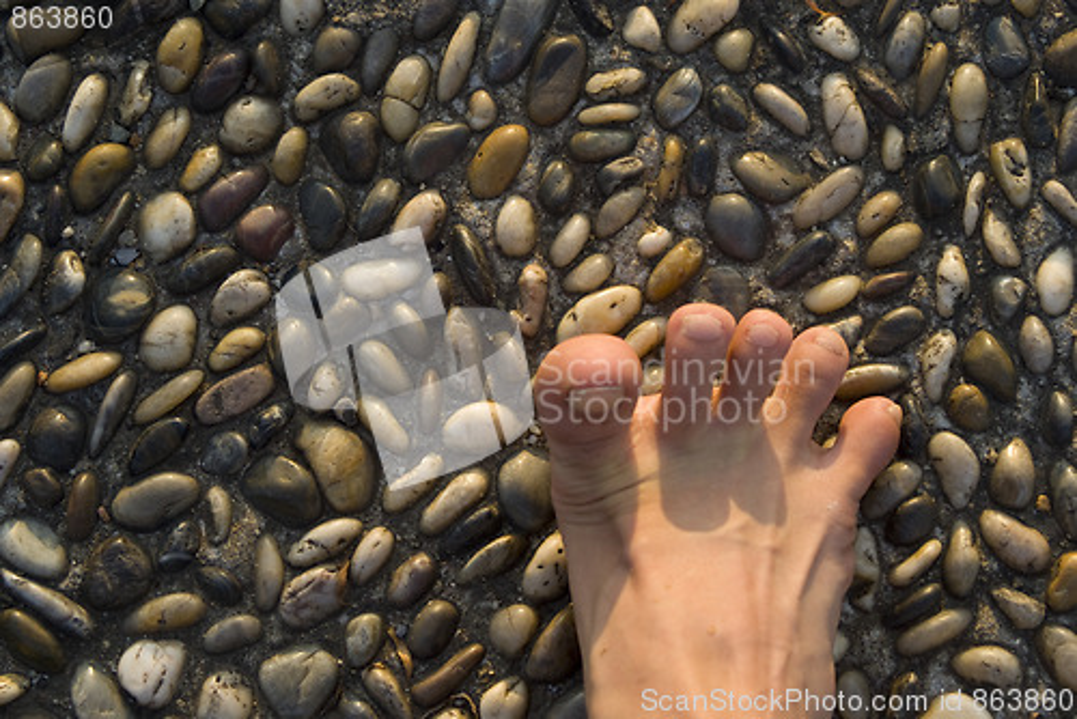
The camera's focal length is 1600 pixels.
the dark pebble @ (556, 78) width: 0.6 in
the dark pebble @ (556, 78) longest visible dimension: 1.1 in
